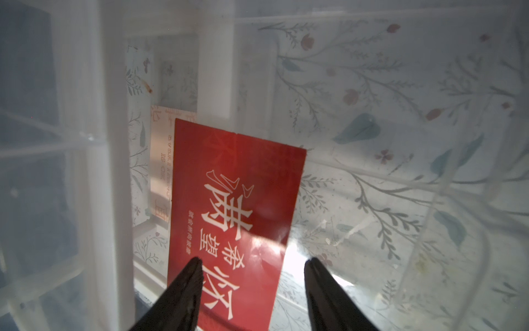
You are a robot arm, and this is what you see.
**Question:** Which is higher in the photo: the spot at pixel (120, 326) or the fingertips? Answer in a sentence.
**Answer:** In the photo, the fingertips appear higher than the spot at pixel (120, 326).

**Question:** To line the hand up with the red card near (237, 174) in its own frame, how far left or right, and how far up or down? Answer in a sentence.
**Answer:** It's 12 millimetres left and 34 millimetres up in the gripper's frame.

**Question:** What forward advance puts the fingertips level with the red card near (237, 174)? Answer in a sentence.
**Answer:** The along-axis distance from the fingertips to the red card near (237, 174) works out to 31 millimetres.

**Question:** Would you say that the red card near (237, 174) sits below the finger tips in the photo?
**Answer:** No.

